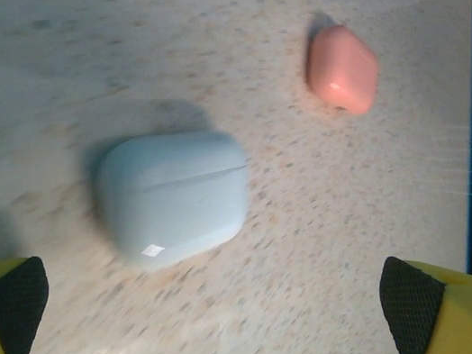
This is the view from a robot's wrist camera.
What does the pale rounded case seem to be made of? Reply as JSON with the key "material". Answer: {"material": "plastic"}
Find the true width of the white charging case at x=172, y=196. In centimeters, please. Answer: 5.7
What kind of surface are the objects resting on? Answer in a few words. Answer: A pale, speckled stone-like surface
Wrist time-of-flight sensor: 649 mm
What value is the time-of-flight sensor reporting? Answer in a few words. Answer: 649 mm
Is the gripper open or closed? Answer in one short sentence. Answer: The gripper is open.
